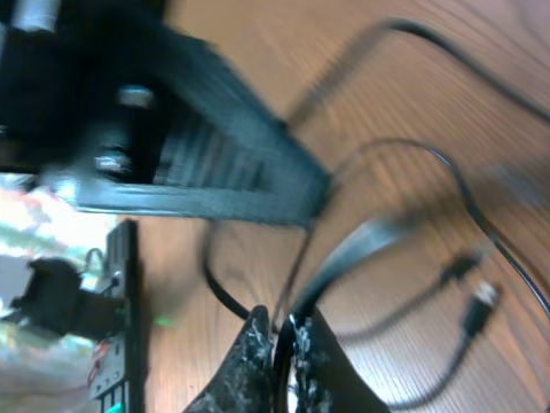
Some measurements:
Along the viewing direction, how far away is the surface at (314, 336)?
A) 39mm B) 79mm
B)
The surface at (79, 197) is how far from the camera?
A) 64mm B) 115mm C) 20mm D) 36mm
B)
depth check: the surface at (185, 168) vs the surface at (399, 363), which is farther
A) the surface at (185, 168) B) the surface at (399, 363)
B)
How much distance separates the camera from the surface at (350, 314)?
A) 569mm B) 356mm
B)
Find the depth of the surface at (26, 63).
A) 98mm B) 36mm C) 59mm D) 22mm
A)
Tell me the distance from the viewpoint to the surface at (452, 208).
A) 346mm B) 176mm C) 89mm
A)
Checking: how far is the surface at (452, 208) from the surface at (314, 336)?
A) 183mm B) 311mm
B)
